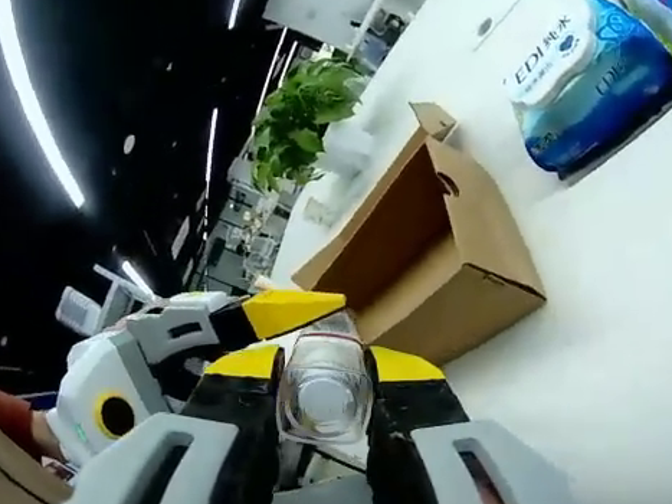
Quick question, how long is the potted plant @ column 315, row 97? 378 mm.
